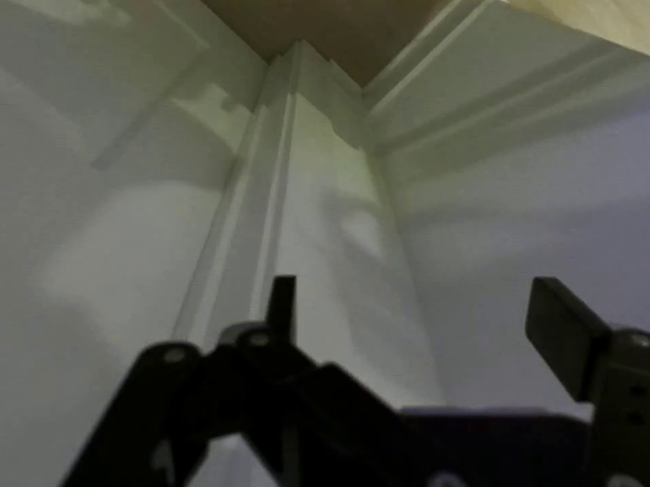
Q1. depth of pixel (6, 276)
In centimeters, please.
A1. approximately 33.2 centimeters

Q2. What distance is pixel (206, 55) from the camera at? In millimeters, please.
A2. approximately 909 millimeters

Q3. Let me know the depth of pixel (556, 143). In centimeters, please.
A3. approximately 60.1 centimeters

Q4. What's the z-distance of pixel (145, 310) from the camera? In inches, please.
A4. approximately 15.9 inches

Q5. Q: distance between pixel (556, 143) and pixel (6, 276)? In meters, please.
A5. approximately 0.579 meters

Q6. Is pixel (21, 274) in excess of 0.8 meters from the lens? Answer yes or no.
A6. no

